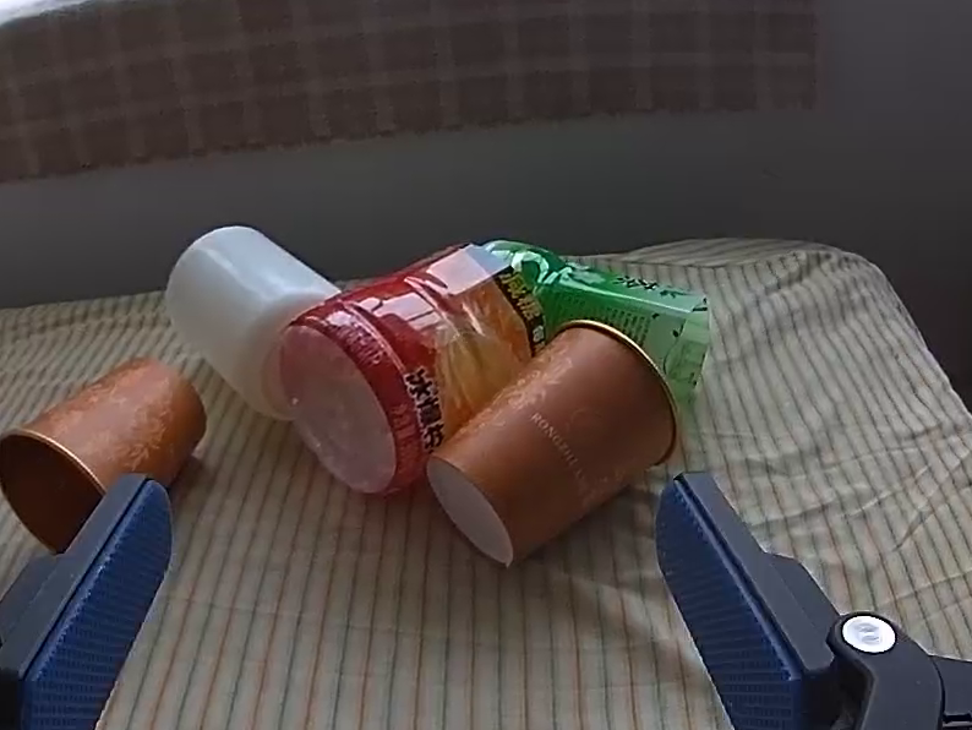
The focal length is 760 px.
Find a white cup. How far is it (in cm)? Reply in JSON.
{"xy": [234, 292], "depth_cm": 34.8}
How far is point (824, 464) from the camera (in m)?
0.291
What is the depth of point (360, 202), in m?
0.561
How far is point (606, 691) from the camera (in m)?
0.221
